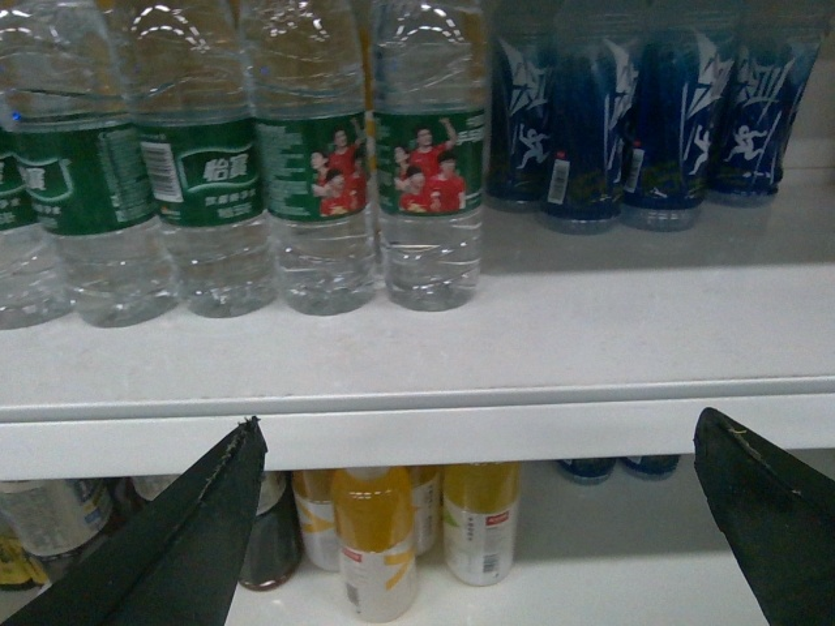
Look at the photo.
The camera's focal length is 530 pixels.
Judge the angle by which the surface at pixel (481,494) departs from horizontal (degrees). 77 deg
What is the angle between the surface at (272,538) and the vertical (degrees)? 2 deg
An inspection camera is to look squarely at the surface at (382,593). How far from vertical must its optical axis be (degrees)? 88 deg
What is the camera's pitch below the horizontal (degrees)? 29 deg
